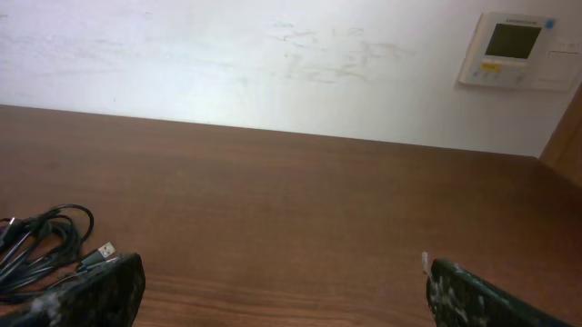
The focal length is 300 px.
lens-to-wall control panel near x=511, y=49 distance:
54.2 centimeters
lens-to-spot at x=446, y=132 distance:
62.5 centimeters
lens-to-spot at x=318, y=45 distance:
55.3 centimeters
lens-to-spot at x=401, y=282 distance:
30.9 centimeters
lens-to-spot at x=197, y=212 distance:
37.8 centimeters
